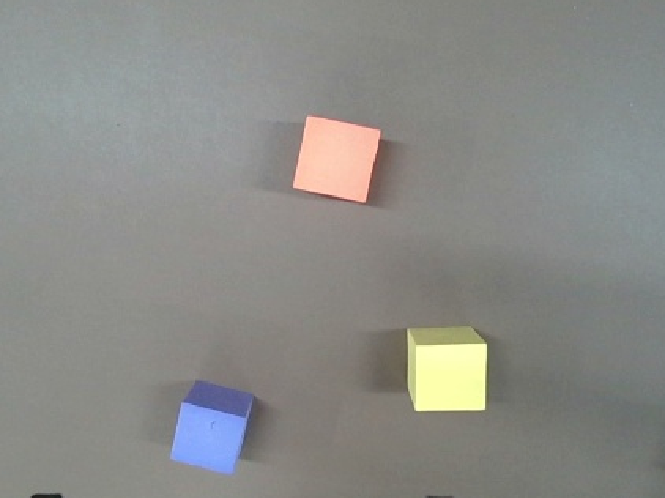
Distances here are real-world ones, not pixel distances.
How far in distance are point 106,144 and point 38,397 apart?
26.9cm

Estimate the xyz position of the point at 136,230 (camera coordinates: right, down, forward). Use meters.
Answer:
(-0.189, -0.017, 0.579)

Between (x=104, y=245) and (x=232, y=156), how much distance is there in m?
0.15

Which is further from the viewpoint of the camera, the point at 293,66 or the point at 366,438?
the point at 366,438

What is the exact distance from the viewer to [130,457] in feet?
1.98

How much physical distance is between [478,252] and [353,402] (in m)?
0.19

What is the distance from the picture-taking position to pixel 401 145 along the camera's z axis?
22.49 inches

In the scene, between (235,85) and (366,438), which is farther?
(366,438)

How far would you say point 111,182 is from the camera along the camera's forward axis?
0.57m

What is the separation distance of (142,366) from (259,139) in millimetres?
251

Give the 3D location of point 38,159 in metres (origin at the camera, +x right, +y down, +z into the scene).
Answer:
(-0.281, -0.086, 0.571)

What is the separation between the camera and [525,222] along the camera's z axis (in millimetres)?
579

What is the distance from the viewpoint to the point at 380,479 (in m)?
0.61

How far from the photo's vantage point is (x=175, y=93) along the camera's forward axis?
0.56m

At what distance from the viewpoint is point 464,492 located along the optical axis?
0.61m

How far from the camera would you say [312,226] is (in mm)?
579

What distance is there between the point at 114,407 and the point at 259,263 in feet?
0.70

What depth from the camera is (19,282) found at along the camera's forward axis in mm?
584

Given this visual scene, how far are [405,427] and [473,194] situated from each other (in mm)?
234

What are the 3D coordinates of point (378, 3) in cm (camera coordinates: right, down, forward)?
(3.9, -21.3, 55.7)
